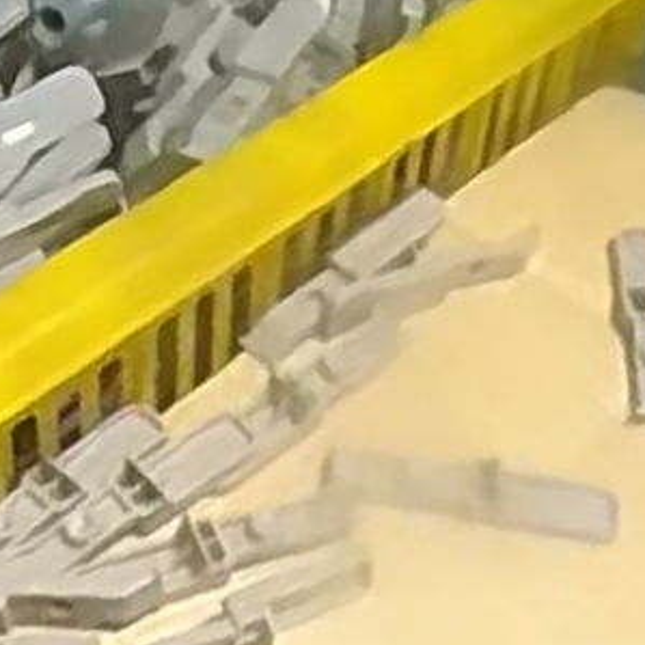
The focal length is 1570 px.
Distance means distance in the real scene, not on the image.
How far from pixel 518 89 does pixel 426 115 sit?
0.157 m

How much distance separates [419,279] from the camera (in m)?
0.607

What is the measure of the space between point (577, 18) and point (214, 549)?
243mm

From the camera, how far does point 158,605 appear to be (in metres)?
0.504

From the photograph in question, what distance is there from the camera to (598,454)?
0.567m

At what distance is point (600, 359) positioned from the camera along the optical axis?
596 mm

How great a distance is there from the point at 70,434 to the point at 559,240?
0.703 ft

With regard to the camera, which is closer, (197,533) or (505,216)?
(197,533)

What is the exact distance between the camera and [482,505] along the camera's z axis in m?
0.543

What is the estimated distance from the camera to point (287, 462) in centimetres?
54.8

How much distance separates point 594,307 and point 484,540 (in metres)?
0.122

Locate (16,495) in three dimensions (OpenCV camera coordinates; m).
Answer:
(-0.101, 0.057, 0.524)

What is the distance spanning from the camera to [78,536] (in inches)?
20.37

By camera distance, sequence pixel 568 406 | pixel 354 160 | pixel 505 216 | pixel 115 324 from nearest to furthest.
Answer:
pixel 115 324 < pixel 354 160 < pixel 568 406 < pixel 505 216

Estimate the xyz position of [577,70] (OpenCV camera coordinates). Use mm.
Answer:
(117, -116, 717)

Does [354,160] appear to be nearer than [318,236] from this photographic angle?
Yes

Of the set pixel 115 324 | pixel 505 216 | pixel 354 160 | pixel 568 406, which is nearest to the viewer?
pixel 115 324

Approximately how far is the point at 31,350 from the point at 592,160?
320 mm

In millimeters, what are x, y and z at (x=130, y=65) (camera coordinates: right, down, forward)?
(-82, -109, 661)

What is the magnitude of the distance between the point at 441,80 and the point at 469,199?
0.114 m

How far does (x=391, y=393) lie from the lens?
571 millimetres

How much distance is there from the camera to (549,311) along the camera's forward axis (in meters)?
0.609
